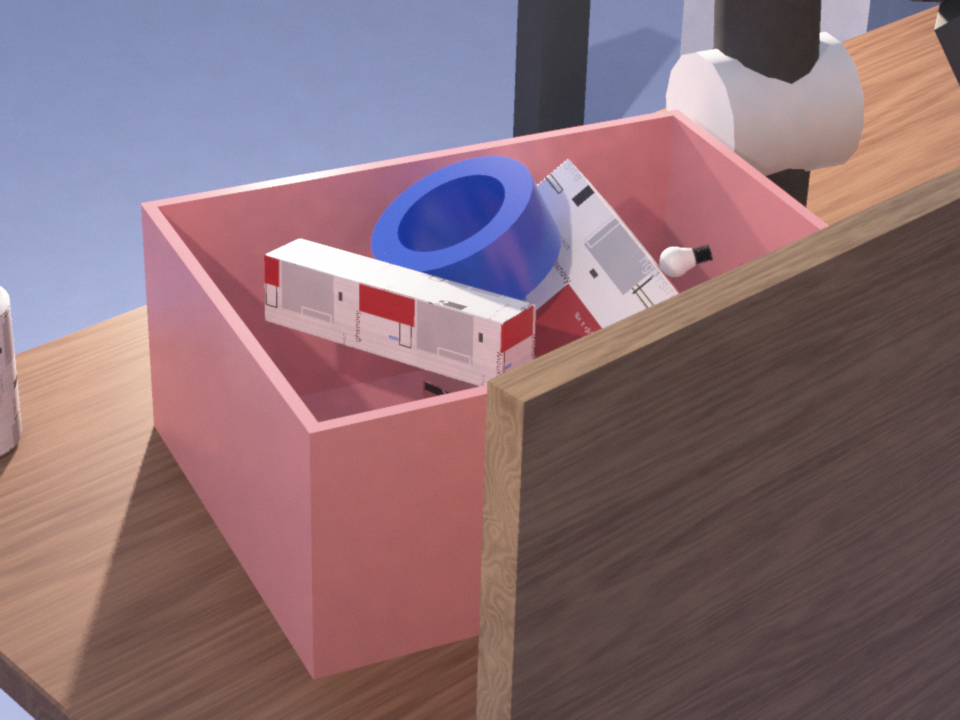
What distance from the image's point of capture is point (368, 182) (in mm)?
1472

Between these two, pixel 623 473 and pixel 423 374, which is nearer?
pixel 623 473

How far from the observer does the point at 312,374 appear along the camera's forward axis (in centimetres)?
152.8

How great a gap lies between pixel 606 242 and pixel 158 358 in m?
0.308

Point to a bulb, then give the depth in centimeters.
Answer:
(683, 259), 144.7 centimeters

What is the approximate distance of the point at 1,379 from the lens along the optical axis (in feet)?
4.695

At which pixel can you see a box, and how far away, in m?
(397, 312), 1.339 m

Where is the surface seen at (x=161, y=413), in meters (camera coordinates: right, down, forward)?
(-0.215, 0.036, 1.474)

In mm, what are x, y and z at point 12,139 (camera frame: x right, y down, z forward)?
(-725, -342, 3385)

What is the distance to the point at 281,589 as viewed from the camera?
1293 millimetres

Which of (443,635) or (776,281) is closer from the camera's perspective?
(776,281)

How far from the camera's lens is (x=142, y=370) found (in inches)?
61.52

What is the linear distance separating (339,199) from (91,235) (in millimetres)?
1712

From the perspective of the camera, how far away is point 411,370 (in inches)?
61.57

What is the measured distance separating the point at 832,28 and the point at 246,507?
1777mm

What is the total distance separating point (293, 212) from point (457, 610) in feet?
1.042

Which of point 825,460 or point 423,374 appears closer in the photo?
point 825,460

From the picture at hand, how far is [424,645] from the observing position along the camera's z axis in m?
1.294

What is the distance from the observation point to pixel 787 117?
1.563m
